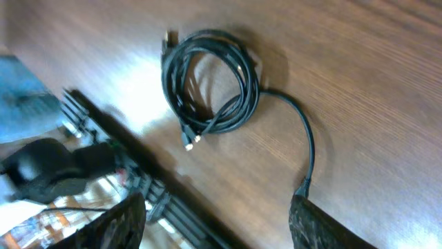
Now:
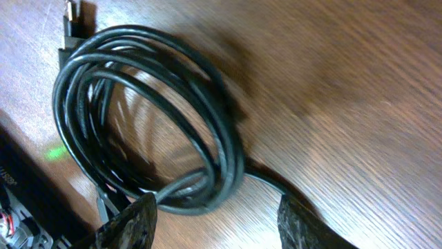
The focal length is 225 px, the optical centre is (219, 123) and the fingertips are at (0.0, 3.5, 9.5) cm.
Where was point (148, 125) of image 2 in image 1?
[208, 86]
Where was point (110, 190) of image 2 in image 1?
[190, 123]
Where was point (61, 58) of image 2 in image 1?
[162, 59]
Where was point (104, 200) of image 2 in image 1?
[186, 129]
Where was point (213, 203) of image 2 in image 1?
[245, 111]
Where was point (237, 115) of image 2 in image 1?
[253, 63]
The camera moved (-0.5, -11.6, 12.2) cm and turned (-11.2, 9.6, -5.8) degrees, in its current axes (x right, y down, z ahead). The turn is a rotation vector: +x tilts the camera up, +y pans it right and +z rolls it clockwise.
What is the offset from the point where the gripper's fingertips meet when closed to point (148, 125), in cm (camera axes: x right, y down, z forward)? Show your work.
In image 1: (208, 86)
Lens distortion: small
Corrected for the turn = (208, 86) rotated by (11.2, -9.6, 5.8) degrees = (174, 34)
Disparity in y = 34 − 125 = -91 px
Pixels from centre = 34 − 123 = -89 px
Depth = (focal length × move down − pixels from centre × move ahead) / disparity = (225 × (-11.6) − (-89) × 12.2) / (-91) = (-2610 − (-1085.8)) / (-91) = -1524.2 / (-91) = 16.7 cm
Right of the camera = (x − centre x) × depth / focal length = (148 − 219) × 16.7 / 225 = -5.3 cm
Down from the camera = (y − centre y) × depth / focal length = (125 − 123) × 16.7 / 225 = 0.1 cm
Offset = (right, down, depth) − fingertips = (-5.3, 0.1, 16.7) − (0.0, 3.5, 9.5) = (-5.3, -3.4, 7.2) cm
Between the fingers? no
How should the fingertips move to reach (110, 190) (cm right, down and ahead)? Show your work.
In image 1: (190, 123)
Lens distortion: small
Corrected for the turn = (190, 123) rotated by (11.2, -9.6, 5.8) degrees = (152, 72)
Disparity in y = 72 − 190 = -118 px
Pixels from centre = 72 − 123 = -51 px
Depth = (focal length × move down − pixels from centre × move ahead) / disparity = (225 × (-11.6) − (-51) × 12.2) / (-118) = (-2610 − (-622.2)) / (-118) = -1987.8 / (-118) = 16.8 cm
Right of the camera = (x − centre x) × depth / focal length = (110 − 219) × 16.8 / 225 = -8.1 cm
Down from the camera = (y − centre y) × depth / focal length = (190 − 123) × 16.8 / 225 = 5.0 cm
Offset = (right, down, depth) − fingertips = (-8.1, 5.0, 16.8) − (0.0, 3.5, 9.5) = (-8.1, 1.5, 7.3) cm
Between the fingers? no
